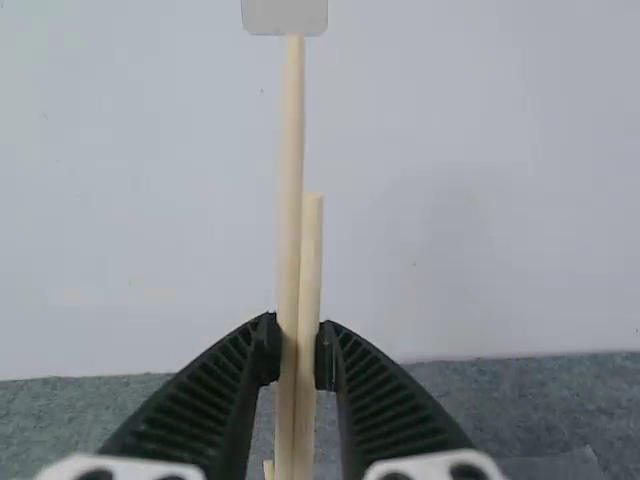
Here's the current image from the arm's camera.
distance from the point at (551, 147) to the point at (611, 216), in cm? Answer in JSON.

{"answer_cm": 9.5}

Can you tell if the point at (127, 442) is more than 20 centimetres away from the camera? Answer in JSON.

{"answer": false}

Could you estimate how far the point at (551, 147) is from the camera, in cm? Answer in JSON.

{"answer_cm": 35.1}

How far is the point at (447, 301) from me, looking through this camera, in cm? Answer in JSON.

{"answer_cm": 44.6}

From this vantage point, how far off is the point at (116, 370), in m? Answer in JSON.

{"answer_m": 0.506}

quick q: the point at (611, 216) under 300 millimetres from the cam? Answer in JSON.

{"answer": false}

